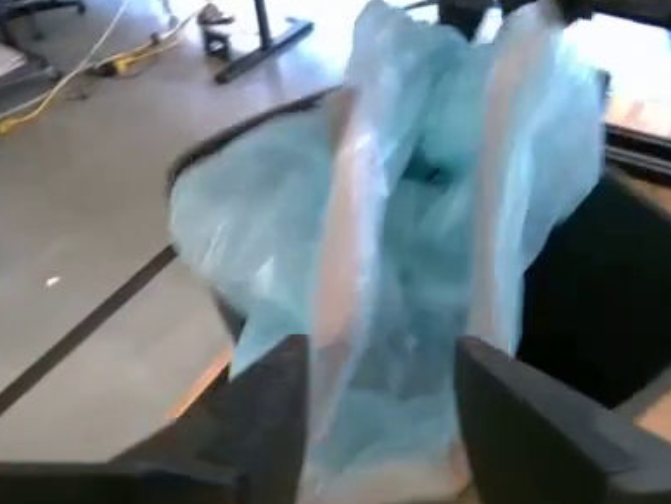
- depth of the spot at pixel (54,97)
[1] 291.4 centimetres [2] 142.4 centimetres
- 1
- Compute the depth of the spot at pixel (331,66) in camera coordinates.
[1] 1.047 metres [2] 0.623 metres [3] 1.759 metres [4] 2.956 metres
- 4
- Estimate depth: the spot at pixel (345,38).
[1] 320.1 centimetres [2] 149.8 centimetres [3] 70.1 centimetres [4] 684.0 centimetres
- 1
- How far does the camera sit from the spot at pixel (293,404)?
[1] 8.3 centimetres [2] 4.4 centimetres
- 1
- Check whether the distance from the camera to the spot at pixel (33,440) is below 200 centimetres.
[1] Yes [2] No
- 1
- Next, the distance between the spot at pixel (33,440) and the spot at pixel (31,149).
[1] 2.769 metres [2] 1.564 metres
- 2
